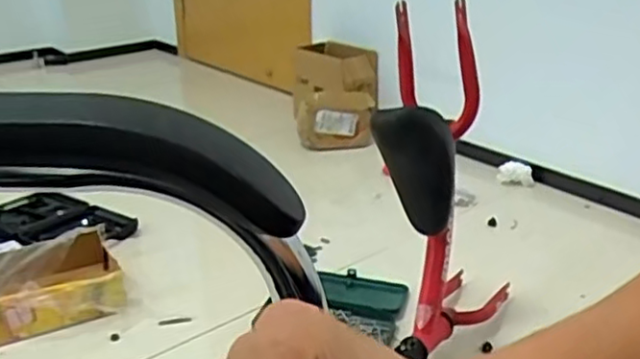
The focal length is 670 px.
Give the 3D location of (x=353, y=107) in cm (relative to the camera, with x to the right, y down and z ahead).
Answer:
(10.1, -21.7, 203.6)

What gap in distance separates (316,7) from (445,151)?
4.483 ft

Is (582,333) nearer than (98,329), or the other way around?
(582,333)

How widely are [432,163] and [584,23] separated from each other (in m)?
0.901

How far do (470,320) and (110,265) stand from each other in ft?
2.377

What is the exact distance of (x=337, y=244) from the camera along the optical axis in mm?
1510

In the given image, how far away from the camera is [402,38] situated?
3.536ft

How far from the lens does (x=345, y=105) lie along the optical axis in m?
2.015

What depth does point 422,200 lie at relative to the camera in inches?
40.75

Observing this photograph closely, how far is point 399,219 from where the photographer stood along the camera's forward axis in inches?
62.08

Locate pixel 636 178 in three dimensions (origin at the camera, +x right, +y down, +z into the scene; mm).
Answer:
(759, -4, 1591)

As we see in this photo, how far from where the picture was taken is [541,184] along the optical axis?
5.745ft

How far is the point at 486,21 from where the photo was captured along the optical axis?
1705mm

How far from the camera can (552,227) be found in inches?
62.97

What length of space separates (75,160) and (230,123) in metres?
2.044

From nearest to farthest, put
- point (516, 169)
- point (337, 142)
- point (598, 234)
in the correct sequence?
point (598, 234)
point (516, 169)
point (337, 142)

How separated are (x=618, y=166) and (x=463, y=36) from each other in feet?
2.593

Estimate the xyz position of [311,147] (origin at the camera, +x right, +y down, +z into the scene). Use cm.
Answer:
(-2.4, -9.6, 200.5)

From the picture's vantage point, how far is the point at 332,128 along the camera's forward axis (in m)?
2.003

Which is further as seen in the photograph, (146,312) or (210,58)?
(210,58)

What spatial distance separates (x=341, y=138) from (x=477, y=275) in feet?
2.477

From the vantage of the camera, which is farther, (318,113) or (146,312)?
(318,113)

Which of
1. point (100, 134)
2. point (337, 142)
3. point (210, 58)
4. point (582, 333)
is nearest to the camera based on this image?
point (582, 333)
